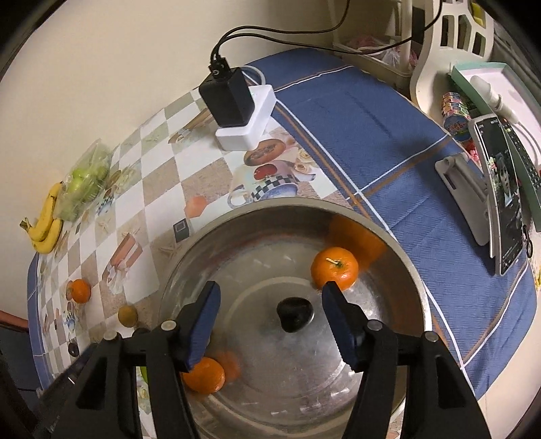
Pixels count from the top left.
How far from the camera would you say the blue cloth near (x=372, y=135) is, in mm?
212

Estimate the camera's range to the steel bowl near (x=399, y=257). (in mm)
133

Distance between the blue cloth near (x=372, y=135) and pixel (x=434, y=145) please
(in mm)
91

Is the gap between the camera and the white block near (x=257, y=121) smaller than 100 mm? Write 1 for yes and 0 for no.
0

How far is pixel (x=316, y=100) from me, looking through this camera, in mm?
253

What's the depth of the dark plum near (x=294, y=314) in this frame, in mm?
147

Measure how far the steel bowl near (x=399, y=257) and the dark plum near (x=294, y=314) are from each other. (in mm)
91

